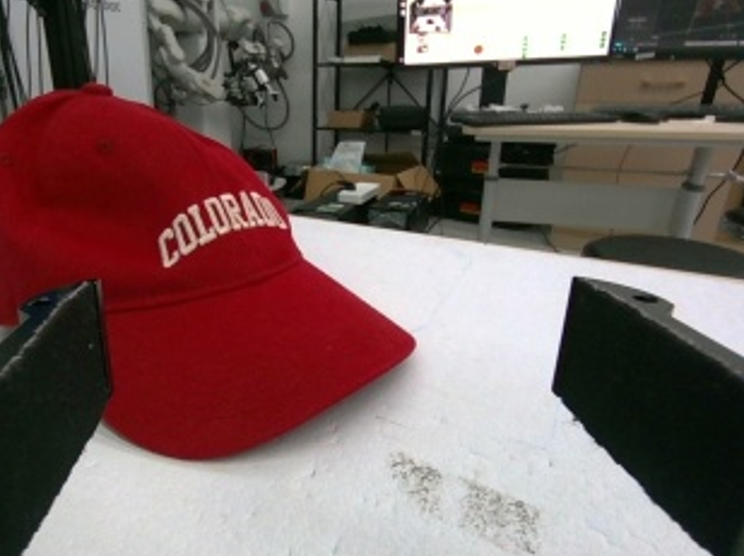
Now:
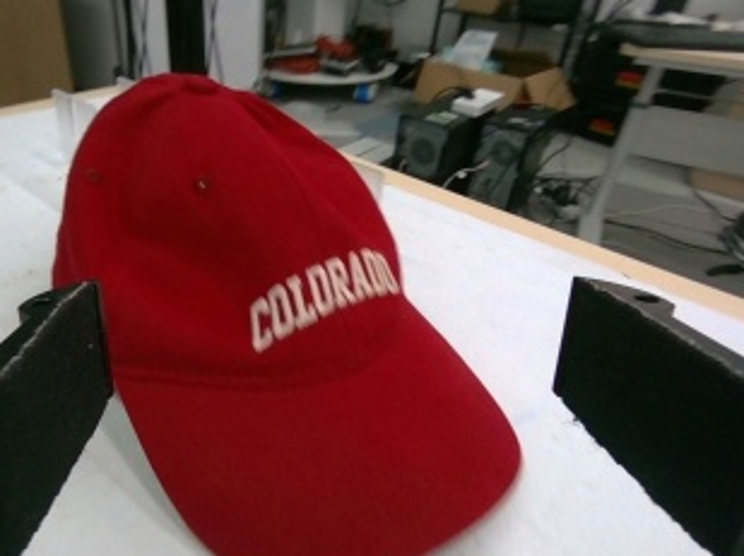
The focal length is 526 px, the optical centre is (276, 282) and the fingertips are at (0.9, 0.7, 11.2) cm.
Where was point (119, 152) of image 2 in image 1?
[27, 142]
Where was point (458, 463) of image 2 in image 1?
[357, 336]
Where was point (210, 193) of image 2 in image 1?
[112, 152]
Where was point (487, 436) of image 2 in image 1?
[379, 322]
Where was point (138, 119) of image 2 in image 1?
[42, 116]
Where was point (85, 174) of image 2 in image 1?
out of view
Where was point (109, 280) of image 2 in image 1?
[24, 235]
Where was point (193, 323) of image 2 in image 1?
[107, 257]
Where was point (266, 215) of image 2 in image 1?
[163, 162]
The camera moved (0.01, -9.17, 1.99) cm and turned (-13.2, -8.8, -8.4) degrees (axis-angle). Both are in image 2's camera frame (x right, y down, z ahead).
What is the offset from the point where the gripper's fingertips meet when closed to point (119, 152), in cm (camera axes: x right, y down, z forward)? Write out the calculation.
In image 1: (27, 142)
Lens distortion: small
Corrected for the turn = (27, 142) rotated by (13.2, 8.8, 8.4) degrees = (133, -18)
Parallax in y = -18 - 152 = -170 px
Pixels from centre = -18 - 282 = -300 px
Depth = (focal length × move down - pixels from centre × move ahead) / parallax = (526 × (-9.17) - (-300) × 1.99) / (-170) = (-4823.42 - (-597)) / (-170) = -4226.42 / (-170) = 24.9 cm
Right of the camera = (x - centre x) × depth / focal length = (119 - 276) × 24.9 / 526 = -7.4 cm
Down from the camera = (y - centre y) × depth / focal length = (152 - 282) × 24.9 / 526 = -6.2 cm
From the fingertips = (right, down, depth) - fingertips = (-7.4, -6.2, 24.9) - (0.9, 0.7, 11.2) = (-8.3, -6.9, 13.7) cm
Would the fingertips close on that exact spot? no
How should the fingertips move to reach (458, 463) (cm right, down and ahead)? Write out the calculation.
In image 1: (357, 336)
Lens distortion: small
Corrected for the turn = (357, 336) rotated by (13.2, 8.8, 8.4) degrees = (442, 232)
Parallax in y = 232 - 463 = -231 px
Pixels from centre = 232 - 282 = -50 px
Depth = (focal length × move down - pixels from centre × move ahead) / parallax = (526 × (-9.17) - (-50) × 1.99) / (-231) = (-4823.42 - (-99.5)) / (-231) = -4723.92 / (-231) = 20.4 cm
Right of the camera = (x - centre x) × depth / focal length = (458 - 276) × 20.4 / 526 = 7.1 cm
Down from the camera = (y - centre y) × depth / focal length = (463 - 282) × 20.4 / 526 = 7.0 cm
From the fingertips = (right, down, depth) - fingertips = (7.1, 7.0, 20.4) - (0.9, 0.7, 11.2) = (6.2, 6.3, 9.2) cm
Would the fingertips close on that exact spot? no
